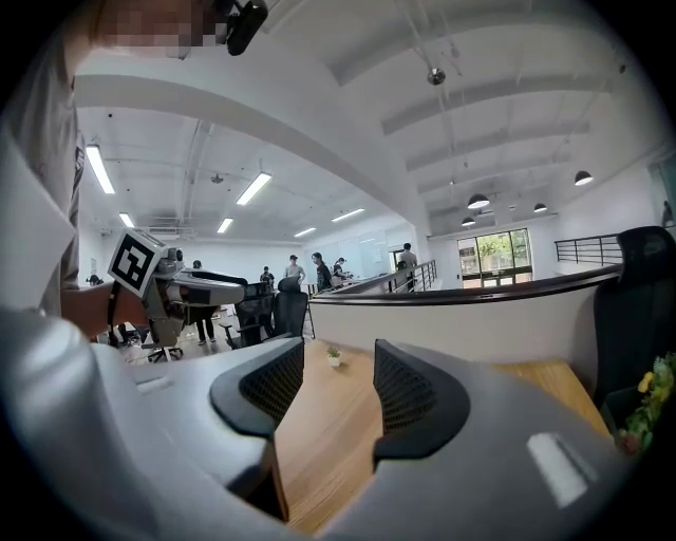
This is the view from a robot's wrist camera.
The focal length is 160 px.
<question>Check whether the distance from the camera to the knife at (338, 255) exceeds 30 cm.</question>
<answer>Not in this picture</answer>
<question>Is there a small plant in view?</question>
<answer>Yes</answer>
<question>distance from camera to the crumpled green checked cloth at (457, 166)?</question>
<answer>Can't see any crumpled green checked cloth</answer>
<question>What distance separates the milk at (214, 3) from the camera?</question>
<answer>Not visible</answer>
<question>Which is the more faraway one, the point at (198, 288) or the point at (368, 350)?</question>
<answer>The point at (368, 350)</answer>
